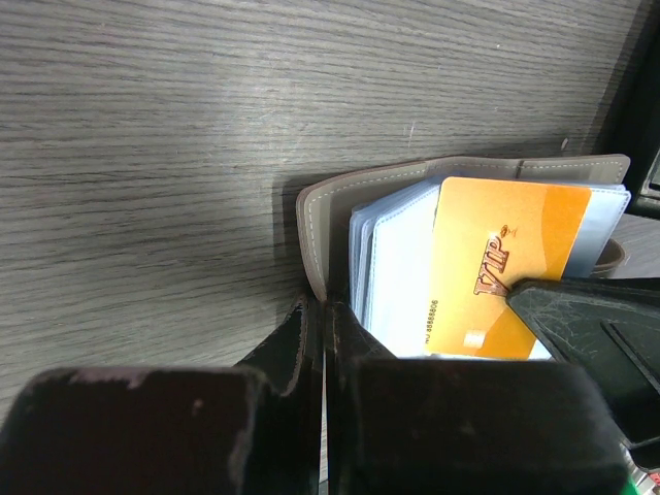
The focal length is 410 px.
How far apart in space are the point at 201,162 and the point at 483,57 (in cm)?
10.6

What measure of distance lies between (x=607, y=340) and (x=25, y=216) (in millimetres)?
198

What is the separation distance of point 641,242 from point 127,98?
37.6 centimetres

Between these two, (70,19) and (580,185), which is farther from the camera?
(580,185)

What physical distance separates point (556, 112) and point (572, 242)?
6.6cm

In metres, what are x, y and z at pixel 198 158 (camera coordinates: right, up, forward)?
(-0.035, 0.024, 0.108)

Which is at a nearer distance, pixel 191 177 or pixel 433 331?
pixel 191 177

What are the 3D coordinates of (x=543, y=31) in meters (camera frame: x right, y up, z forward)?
(0.082, 0.084, 0.154)

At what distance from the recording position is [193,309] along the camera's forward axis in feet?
0.42

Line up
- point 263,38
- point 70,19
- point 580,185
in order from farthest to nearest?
1. point 580,185
2. point 263,38
3. point 70,19

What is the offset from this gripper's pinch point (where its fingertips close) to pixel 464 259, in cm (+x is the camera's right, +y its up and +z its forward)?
(5.7, 1.4, 1.2)

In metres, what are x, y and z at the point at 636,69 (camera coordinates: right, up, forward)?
(0.153, 0.090, 0.201)

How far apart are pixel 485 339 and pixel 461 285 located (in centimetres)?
3.1

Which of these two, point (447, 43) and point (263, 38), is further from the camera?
point (447, 43)

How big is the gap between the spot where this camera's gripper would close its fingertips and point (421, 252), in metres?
0.04

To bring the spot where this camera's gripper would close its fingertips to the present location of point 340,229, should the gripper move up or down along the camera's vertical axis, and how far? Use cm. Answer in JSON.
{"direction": "up", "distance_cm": 2.5}

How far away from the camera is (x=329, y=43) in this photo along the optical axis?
0.11 meters

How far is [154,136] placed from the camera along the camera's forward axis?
3.92 inches

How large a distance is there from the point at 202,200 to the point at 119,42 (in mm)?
42

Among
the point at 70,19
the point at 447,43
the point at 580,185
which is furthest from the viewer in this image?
the point at 580,185

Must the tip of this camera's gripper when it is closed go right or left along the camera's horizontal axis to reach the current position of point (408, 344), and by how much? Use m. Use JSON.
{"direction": "right", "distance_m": 0.036}

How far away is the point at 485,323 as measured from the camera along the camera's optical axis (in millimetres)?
175

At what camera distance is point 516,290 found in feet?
0.54

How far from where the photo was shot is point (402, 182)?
0.15 m

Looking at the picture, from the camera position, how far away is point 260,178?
0.12 m

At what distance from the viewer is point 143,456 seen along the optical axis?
0.097ft

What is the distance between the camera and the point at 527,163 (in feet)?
0.54
